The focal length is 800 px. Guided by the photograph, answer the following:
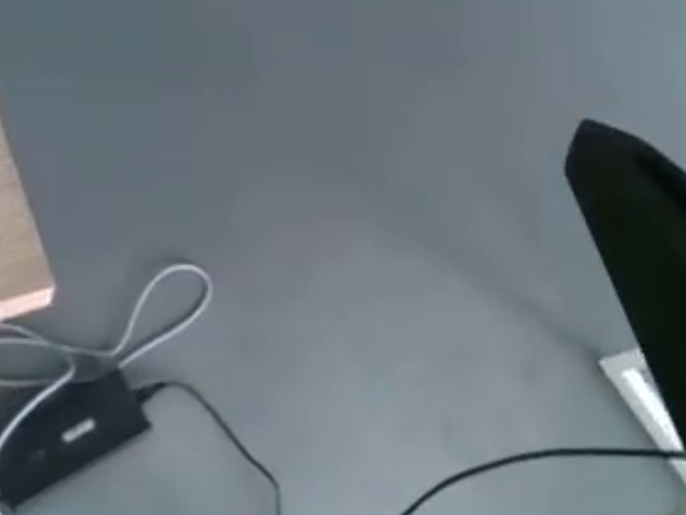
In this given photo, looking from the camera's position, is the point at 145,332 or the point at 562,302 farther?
the point at 562,302

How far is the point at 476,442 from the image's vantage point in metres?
1.307

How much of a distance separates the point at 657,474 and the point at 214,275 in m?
0.799

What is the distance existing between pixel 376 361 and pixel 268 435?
0.704 ft

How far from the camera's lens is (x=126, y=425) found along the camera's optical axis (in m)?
1.048

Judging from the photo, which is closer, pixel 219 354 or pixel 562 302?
pixel 219 354

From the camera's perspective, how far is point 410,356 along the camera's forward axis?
1.303 m

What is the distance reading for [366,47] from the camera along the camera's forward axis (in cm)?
143.6

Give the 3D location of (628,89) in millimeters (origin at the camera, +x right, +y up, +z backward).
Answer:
(554, 338, -1695)

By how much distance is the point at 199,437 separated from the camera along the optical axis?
1.108 metres

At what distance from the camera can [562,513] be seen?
1.331 meters

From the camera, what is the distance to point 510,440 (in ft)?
4.374

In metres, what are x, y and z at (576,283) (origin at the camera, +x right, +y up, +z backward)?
(0.393, -0.041, -1.491)

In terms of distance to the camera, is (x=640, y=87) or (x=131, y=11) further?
(x=640, y=87)

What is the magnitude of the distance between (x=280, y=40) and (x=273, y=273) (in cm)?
41.8

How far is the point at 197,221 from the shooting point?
120.0cm

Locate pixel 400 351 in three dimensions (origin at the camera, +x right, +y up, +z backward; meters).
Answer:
(0.081, -0.145, -1.298)

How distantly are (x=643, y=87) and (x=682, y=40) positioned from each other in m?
0.185

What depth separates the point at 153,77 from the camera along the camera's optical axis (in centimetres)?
123.0

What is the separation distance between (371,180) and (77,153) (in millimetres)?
492

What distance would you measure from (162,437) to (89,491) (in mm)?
121
